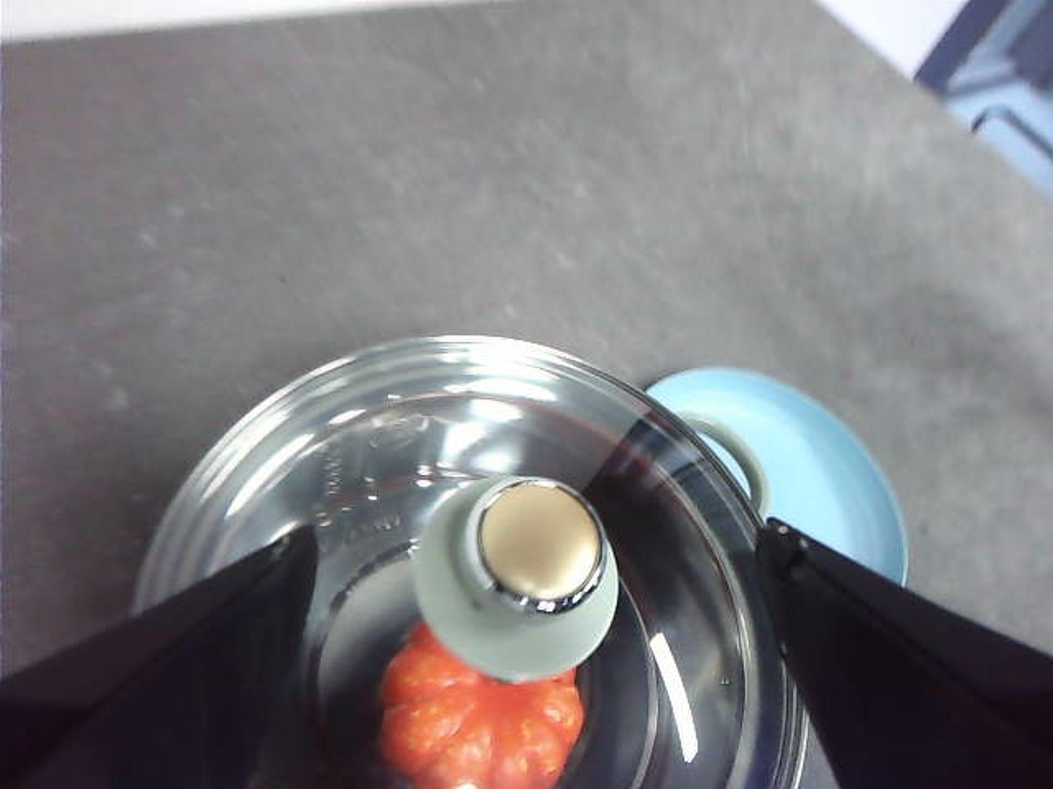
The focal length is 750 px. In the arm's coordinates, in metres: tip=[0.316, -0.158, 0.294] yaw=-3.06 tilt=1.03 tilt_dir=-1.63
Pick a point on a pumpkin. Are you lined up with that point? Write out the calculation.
Pumpkin: at (479, 724)
Where the gripper would land, going straight down: (435, 749)
Error right in the picture ≈ 0.014 m
Error up in the picture ≈ 0.008 m
Picture right, in the arm's axes = (cos(yaw), sin(yaw)) = (cos(-3.06), sin(-3.06)) = (-0.997, -0.082)
Picture up, in the arm's axes = (-sin(yaw), cos(yaw)) = (0.082, -0.997)
Move = error right * picture right + error up * picture up = 0.014 * (-0.997, -0.082) + 0.008 * (0.082, -0.997) = (-0.013, -0.009) m
Goal = tip + move = (0.316, -0.158) + (-0.013, -0.009) = (0.303, -0.167) m
Length of the move = sqrt((-0.013)^2 + (-0.009)^2) = 0.016 m
Lined up (within 0.02 m)? 0.016 < 0.02, so yes
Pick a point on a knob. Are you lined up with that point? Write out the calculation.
Knob: at (519, 576)
Where the gripper would land, going straight down: (435, 749)
Error right in the picture ≈ 0.014 m
Error up in the picture ≈ 0.033 m
Picture right, in the arm's axes = (cos(yaw), sin(yaw)) = (cos(-3.06), sin(-3.06)) = (-0.997, -0.082)
Picture up, in the arm's axes = (-sin(yaw), cos(yaw)) = (0.082, -0.997)
Move = error right * picture right + error up * picture up = 0.014 * (-0.997, -0.082) + 0.033 * (0.082, -0.997) = (-0.011, -0.034) m
Goal = tip + move = (0.316, -0.158) + (-0.011, -0.034) = (0.305, -0.192) m
Length of the move = sqrt((-0.011)^2 + (-0.034)^2) = 0.036 m
Lined up (within 0.02 m)? 0.036 >= 0.02, so no
